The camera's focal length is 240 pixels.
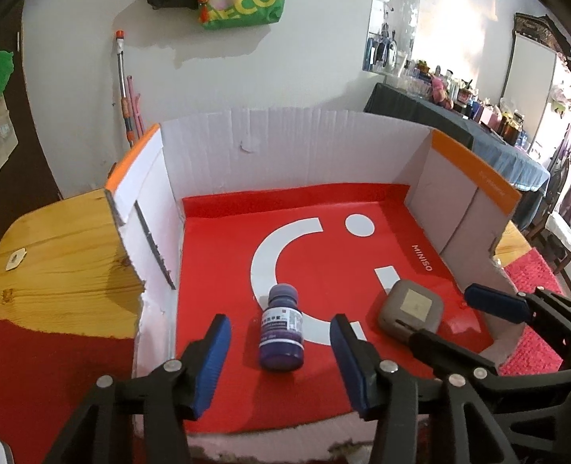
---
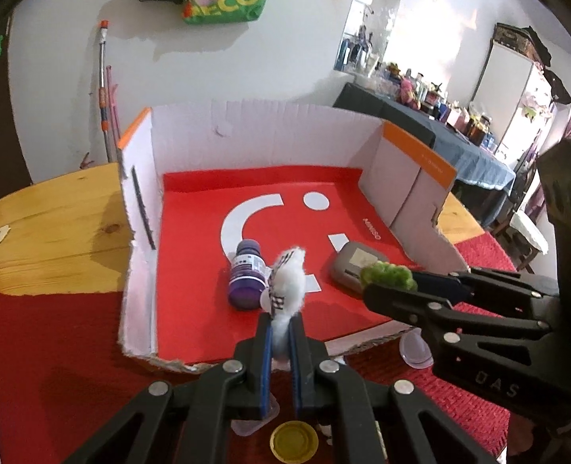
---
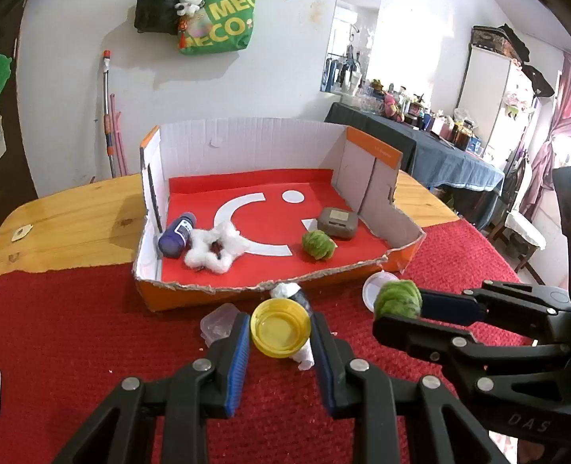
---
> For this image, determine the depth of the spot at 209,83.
1.015 meters
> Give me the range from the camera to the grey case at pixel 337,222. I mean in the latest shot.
0.280 meters
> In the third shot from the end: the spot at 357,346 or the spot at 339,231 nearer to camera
the spot at 357,346
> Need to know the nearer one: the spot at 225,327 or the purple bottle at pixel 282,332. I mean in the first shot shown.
the spot at 225,327
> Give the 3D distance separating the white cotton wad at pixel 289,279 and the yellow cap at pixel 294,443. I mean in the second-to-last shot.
0.111 meters
